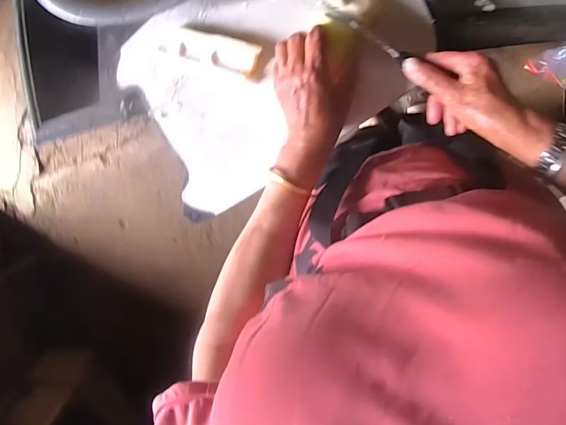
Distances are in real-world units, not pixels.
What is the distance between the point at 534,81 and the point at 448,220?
3.648 feet

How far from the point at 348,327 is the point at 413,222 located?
3.46 inches

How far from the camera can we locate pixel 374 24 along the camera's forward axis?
453 millimetres

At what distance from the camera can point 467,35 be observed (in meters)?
0.470

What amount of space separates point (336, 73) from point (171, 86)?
0.226 m

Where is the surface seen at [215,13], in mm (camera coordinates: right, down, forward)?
(-95, -252, 502)

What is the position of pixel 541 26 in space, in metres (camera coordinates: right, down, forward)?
(0.327, -0.240, 0.434)

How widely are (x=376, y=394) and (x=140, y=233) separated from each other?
1.512 metres

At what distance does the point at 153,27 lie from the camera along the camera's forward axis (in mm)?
527

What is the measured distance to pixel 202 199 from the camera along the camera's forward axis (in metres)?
0.550

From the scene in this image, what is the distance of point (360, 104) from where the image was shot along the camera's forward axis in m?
0.511

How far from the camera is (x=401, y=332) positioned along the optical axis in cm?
18.5

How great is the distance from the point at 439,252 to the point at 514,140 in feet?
0.573

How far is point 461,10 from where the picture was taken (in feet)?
1.560

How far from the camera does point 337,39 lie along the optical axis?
1.412 feet

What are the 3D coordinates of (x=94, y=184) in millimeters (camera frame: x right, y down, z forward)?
(-736, -95, 1530)

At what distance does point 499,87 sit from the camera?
0.334m
